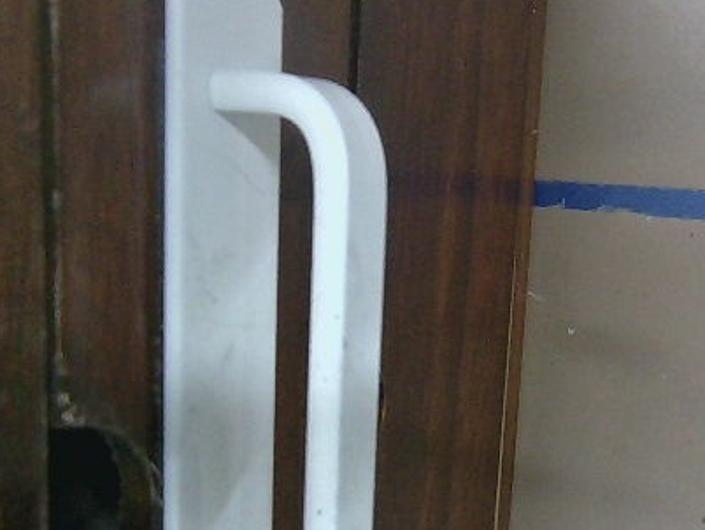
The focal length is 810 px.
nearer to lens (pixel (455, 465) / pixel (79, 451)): pixel (79, 451)
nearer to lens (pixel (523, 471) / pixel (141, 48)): pixel (141, 48)
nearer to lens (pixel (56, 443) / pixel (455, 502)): pixel (56, 443)
